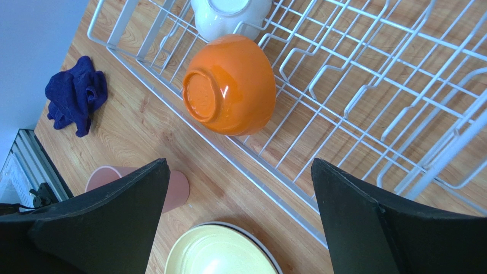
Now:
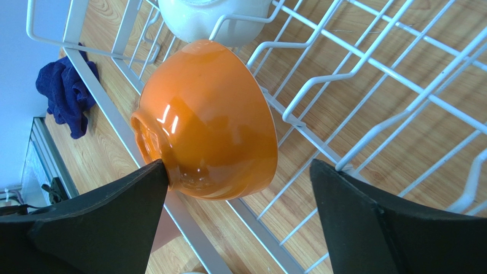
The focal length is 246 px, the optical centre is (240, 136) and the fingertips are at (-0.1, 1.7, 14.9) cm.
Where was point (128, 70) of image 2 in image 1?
[149, 69]
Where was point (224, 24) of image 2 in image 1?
[240, 27]
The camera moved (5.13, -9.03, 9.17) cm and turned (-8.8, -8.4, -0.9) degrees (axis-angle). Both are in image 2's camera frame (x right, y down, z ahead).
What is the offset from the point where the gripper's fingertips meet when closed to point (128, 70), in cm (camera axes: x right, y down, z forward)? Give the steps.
Match in image 1: (149, 69)
Lens distortion: small
With the camera's turn undone = (149, 69) rotated by (8.8, 8.4, 0.9) degrees = (186, 29)
Shift in x = 186 - 128 = 58 px
Pixels from centre = 186 - 240 = -54 px
Depth = (focal length * move right - pixels from centre * move ahead) / shift = (246 * 5.13 - (-54) * 9.17) / 58 = (1261.98 - (-495.18)) / 58 = 1757.16 / 58 = 30.3 cm
Right of the camera = (x - centre x) * depth / focal length = (128 - 240) * 30.3 / 246 = -13.8 cm
Down from the camera = (y - centre y) * depth / focal length = (70 - 136) * 30.3 / 246 = -8.1 cm
Offset = (right, down, depth) - fingertips = (-13.8, -8.1, 30.3) - (-0.1, 1.7, 14.9) = (-13.7, -9.8, 15.4) cm
If I closed now, would that point be between the fingertips? no
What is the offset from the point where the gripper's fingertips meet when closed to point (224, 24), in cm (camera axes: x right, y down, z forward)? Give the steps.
Match in image 1: (240, 27)
Lens distortion: small
With the camera's turn undone = (240, 27) rotated by (8.8, 8.4, 0.9) degrees = (280, -23)
Shift in x = 280 - 224 = 56 px
Pixels from centre = 280 - 240 = 40 px
Depth = (focal length * move right - pixels from centre * move ahead) / shift = (246 * 5.13 - 40 * 9.17) / 56 = (1261.98 - 366.8) / 56 = 895.18 / 56 = 16.0 cm
Right of the camera = (x - centre x) * depth / focal length = (224 - 240) * 16.0 / 246 = -1.0 cm
Down from the camera = (y - centre y) * depth / focal length = (24 - 136) * 16.0 / 246 = -7.3 cm
Offset = (right, down, depth) - fingertips = (-1.0, -7.3, 16.0) - (-0.1, 1.7, 14.9) = (-0.9, -9.0, 1.1) cm
If I closed now, would that point be between the fingertips? no
